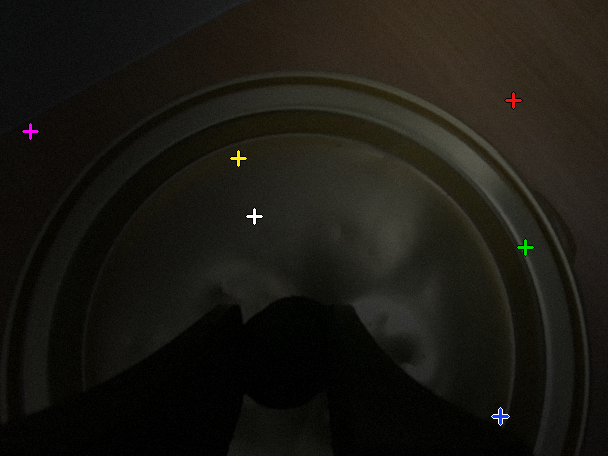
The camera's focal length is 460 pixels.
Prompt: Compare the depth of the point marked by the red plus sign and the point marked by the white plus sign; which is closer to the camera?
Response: the point marked by the white plus sign

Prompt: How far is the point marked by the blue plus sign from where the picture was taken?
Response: 5.4 inches

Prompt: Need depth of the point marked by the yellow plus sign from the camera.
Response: 6.2 inches

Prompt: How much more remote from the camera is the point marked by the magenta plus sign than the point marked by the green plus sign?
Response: 6.6 inches

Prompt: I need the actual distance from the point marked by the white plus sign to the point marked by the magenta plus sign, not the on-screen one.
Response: 8.7 inches

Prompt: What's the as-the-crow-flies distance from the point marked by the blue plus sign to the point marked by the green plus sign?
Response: 2.1 inches

